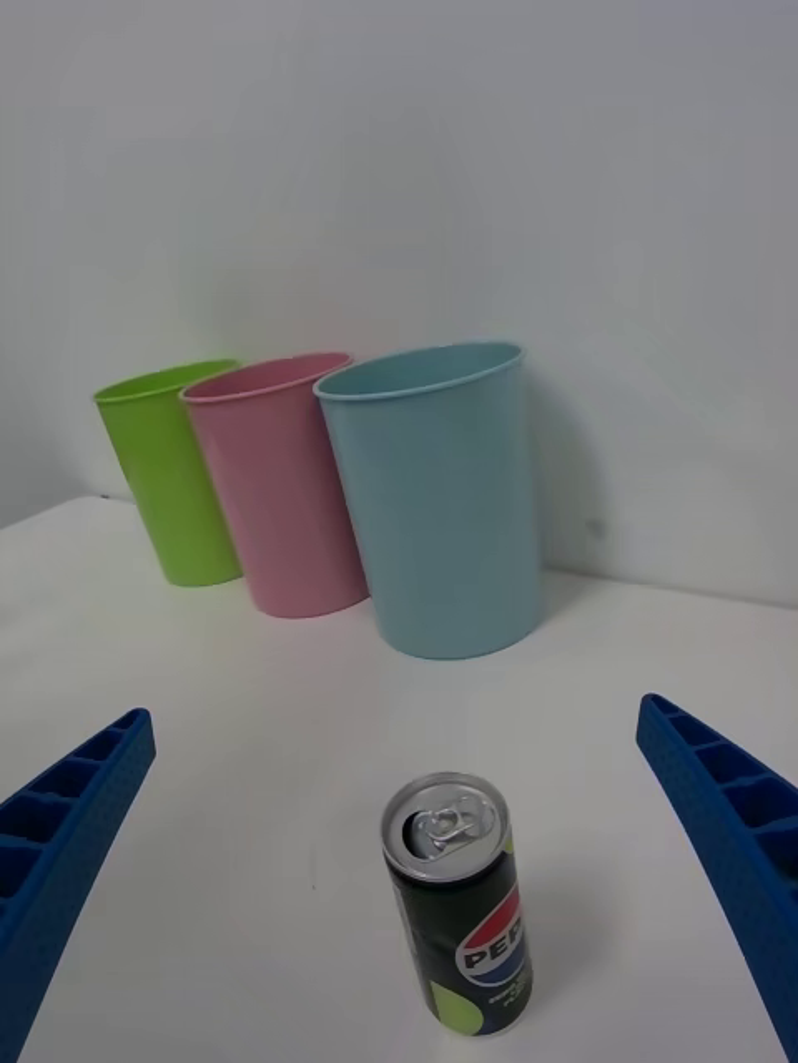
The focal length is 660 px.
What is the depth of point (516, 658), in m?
0.512
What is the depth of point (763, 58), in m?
0.382
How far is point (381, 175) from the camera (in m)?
0.551
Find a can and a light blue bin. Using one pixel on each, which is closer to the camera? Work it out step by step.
Can: at (449, 857), depth ≈ 24.7 cm
Light blue bin: at (436, 474), depth ≈ 45.5 cm
Comparison: 24.7 < 45.5
Closer: can
